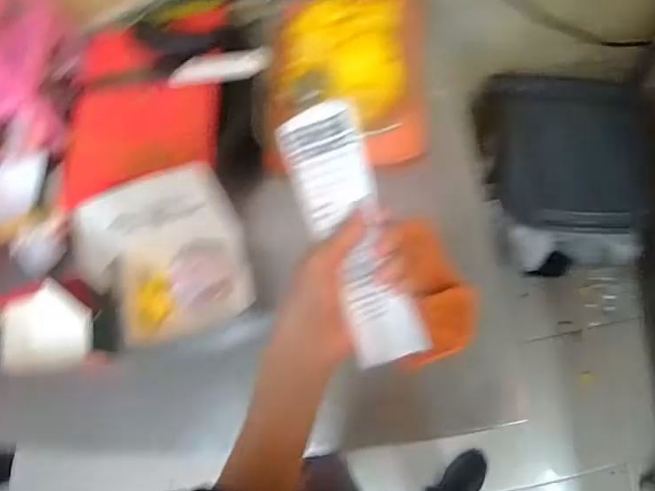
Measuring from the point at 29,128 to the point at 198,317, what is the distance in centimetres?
41.7

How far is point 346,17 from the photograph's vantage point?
0.769 meters

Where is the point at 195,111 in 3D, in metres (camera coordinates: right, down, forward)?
(-0.186, -0.179, 0.720)

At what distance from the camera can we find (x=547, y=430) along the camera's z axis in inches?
52.19

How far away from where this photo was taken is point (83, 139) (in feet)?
2.470

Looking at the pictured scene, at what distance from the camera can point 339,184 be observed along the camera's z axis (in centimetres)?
38.9

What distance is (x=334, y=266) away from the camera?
0.377 m

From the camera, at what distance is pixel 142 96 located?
2.423 ft

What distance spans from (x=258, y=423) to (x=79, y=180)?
0.523 m

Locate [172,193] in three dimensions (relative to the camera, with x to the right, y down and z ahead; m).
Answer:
(-0.187, -0.058, 0.630)

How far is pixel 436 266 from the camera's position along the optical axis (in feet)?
2.142

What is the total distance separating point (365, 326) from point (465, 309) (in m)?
0.304

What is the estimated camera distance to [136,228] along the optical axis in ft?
2.137

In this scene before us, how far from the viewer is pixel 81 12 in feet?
2.481

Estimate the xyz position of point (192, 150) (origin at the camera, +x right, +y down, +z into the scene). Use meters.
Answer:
(-0.185, -0.124, 0.714)
